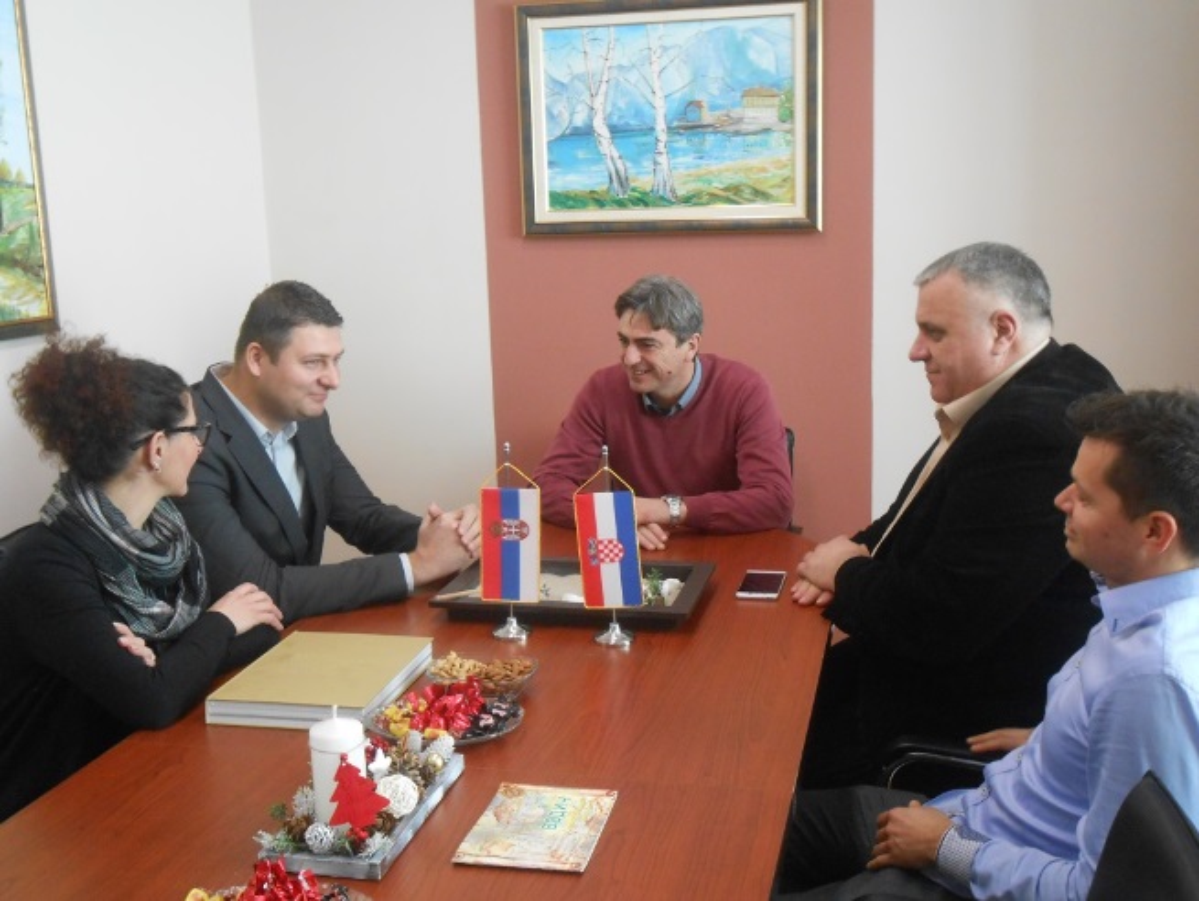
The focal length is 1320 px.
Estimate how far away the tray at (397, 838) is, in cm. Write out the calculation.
Edges: (265, 857), (464, 757)
True size ≈ 26.1 cm
Size in the image = sqrt((464 - 265)^2 + (857 - 757)^2) = 223 px
Depth = focal length * true size / size in the image = 1320 * 26.1 / 223 = 154.5 cm
